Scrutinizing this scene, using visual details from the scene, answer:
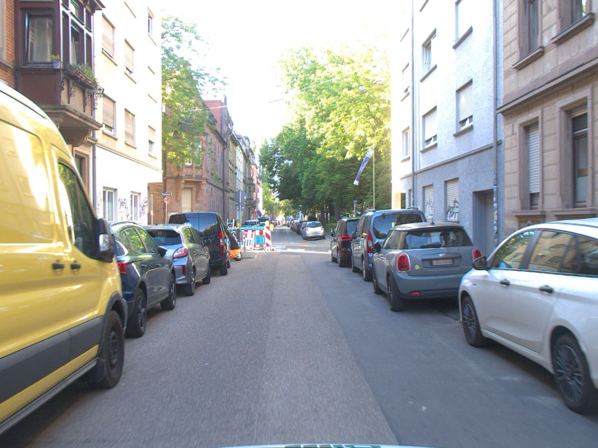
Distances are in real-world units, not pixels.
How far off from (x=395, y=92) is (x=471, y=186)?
13.3 m

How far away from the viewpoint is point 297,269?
18908mm

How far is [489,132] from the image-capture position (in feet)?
55.0

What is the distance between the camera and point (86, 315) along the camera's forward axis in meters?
4.91

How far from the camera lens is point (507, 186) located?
50.5ft

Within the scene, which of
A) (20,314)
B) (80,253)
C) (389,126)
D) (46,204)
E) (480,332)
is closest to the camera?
(20,314)

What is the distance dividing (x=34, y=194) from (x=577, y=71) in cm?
1040

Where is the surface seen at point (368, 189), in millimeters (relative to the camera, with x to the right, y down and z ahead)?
(6869, -3295, 59687)

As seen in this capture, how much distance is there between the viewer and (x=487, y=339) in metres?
7.39

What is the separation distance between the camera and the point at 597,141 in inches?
433

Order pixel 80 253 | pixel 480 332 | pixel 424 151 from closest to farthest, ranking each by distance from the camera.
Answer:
pixel 80 253, pixel 480 332, pixel 424 151

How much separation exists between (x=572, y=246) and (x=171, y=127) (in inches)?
1388

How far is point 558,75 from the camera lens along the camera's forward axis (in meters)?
12.1

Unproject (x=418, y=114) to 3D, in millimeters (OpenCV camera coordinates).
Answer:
(5043, -4405, 25442)

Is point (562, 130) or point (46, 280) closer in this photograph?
point (46, 280)

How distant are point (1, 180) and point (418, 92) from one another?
23.3m

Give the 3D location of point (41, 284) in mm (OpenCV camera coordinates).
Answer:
(-1724, 386, 4043)

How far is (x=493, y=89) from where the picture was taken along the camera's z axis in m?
16.4

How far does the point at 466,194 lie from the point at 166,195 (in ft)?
85.4

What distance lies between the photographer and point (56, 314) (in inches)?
165

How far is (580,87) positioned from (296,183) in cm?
6723

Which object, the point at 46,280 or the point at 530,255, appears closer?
the point at 46,280
